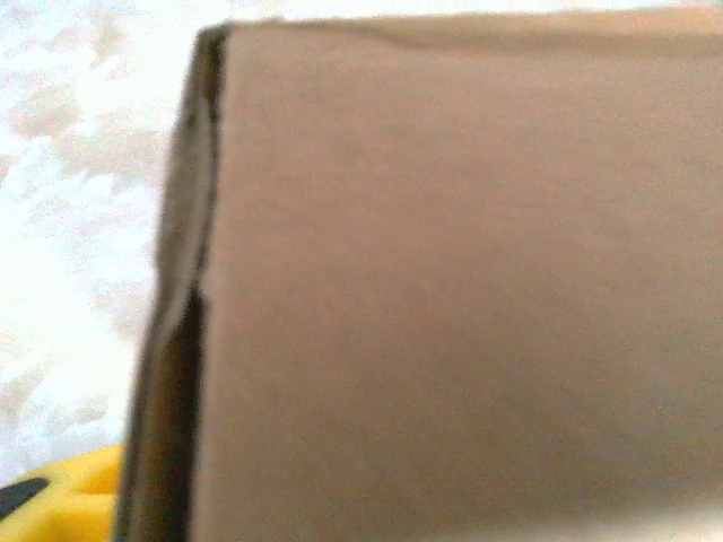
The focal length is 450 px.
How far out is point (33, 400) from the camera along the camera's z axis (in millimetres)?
172

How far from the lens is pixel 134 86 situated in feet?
0.779

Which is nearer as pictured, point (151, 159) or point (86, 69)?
point (151, 159)

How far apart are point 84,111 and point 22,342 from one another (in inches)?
4.89

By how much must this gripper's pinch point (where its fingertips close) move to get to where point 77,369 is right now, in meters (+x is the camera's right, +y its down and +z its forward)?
(-0.112, 0.004, 0.083)

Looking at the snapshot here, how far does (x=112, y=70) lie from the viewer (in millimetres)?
242

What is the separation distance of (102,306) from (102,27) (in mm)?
176

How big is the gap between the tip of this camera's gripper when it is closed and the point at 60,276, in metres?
0.167

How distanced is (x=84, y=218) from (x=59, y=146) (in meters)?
0.048

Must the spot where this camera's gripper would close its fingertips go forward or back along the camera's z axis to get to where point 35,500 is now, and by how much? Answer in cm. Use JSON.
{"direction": "back", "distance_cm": 3.5}

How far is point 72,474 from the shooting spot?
2.58 inches

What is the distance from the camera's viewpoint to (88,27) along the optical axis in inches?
10.06

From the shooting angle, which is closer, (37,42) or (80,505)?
(80,505)

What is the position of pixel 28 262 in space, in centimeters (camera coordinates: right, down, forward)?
(-14.5, -0.5, 19.5)

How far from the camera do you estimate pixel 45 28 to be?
10.03 inches

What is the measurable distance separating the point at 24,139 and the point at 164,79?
7.6cm

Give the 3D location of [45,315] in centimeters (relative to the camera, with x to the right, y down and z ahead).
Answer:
(-13.0, 1.7, 18.5)

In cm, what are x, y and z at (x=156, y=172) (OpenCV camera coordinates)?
(-9.6, -5.0, 21.5)

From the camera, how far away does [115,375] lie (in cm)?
17.6

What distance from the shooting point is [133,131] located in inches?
8.86

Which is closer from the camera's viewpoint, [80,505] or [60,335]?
[80,505]

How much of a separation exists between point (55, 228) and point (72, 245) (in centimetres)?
1.3

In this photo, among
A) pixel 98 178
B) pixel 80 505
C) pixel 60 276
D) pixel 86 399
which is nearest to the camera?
pixel 80 505

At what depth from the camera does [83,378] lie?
0.575 feet

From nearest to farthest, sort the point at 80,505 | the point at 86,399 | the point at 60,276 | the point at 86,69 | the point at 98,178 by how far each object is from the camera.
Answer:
the point at 80,505, the point at 86,399, the point at 60,276, the point at 98,178, the point at 86,69

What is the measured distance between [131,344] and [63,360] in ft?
0.089
